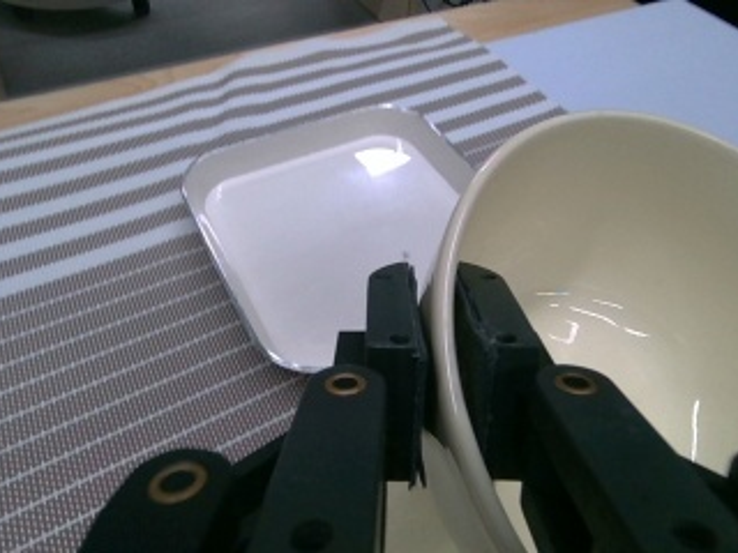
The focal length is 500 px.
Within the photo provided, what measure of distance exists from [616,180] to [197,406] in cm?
17.3

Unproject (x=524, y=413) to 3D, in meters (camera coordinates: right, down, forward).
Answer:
(0.022, 0.019, 0.070)

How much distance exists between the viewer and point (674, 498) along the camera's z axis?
0.048m

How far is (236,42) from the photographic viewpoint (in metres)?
1.479

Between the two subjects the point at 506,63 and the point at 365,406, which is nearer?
the point at 365,406

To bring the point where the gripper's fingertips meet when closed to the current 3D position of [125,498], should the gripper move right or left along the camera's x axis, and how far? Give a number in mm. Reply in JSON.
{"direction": "left", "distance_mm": 39}

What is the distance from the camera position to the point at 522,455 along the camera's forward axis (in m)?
0.071

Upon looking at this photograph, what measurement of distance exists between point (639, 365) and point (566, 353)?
0.020 metres

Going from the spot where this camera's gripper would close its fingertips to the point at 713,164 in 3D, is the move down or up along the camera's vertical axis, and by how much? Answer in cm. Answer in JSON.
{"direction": "up", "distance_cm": 3.1}

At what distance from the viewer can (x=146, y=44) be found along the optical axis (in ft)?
4.702

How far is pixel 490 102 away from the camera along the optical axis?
355 millimetres

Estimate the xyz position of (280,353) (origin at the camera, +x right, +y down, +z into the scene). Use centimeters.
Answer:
(-3.8, 3.4, 21.8)

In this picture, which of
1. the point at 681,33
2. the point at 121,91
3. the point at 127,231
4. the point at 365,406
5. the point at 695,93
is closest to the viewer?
the point at 365,406

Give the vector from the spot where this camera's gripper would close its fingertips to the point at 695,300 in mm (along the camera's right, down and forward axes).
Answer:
(72, 0, 15)

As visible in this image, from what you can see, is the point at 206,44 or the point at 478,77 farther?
the point at 206,44

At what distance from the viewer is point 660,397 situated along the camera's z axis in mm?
135

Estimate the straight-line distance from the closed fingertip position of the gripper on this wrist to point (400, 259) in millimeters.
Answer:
146

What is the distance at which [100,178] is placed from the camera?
11.06 inches

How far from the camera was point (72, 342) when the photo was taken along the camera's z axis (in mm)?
218

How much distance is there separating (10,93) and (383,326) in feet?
5.100

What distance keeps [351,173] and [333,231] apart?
4.8cm

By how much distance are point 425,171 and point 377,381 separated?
0.248 metres

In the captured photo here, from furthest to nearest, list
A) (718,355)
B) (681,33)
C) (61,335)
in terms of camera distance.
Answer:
(681,33) > (61,335) > (718,355)

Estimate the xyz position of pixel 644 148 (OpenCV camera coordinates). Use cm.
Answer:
(6.1, -2.8, 10.9)

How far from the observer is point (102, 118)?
32.1cm

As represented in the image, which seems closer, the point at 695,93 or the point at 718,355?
the point at 718,355
